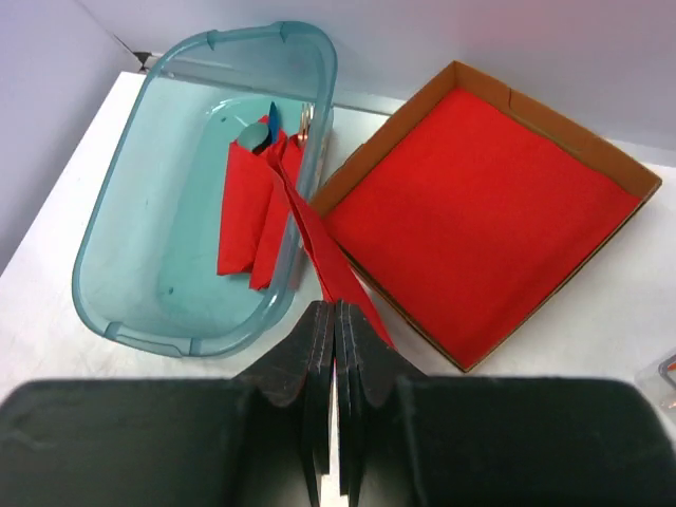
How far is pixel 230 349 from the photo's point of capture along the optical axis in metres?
0.346

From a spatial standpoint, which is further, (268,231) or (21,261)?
(21,261)

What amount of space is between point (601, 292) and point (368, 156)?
24.0 centimetres

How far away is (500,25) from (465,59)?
2.25 inches

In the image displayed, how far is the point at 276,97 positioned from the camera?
0.528 meters

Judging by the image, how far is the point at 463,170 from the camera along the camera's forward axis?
15.48 inches

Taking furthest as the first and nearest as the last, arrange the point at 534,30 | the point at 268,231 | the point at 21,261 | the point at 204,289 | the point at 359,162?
1. the point at 21,261
2. the point at 204,289
3. the point at 268,231
4. the point at 359,162
5. the point at 534,30

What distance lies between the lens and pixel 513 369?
34.9cm

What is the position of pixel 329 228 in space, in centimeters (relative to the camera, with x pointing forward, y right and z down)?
(42.1, -0.7, -2.4)

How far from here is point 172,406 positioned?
3.2 centimetres

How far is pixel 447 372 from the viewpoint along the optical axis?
0.364 m

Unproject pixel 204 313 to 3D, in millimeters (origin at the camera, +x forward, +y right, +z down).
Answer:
(460, -146, 68)

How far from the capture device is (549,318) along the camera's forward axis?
0.353m

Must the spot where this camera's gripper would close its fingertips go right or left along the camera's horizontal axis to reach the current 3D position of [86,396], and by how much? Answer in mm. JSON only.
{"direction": "left", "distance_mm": 17}

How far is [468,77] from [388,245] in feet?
0.585

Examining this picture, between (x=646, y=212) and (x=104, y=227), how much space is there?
0.537 meters

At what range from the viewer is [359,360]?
3.45 inches

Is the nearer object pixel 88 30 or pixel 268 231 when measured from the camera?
pixel 268 231

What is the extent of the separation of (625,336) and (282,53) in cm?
44.5

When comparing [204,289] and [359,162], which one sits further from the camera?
[204,289]

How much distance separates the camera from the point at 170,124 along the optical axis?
533 mm

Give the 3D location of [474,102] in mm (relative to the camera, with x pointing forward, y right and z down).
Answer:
(408, 137, -147)

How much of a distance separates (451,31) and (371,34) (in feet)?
0.283

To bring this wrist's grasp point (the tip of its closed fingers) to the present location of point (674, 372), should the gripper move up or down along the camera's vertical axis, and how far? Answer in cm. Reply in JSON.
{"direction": "down", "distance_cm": 7.2}

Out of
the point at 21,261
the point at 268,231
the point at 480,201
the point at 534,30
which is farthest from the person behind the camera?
the point at 21,261

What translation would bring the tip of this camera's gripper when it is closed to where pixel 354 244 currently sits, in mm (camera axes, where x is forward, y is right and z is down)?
(258, 21, -26)

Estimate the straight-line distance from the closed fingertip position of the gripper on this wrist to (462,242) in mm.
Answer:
253
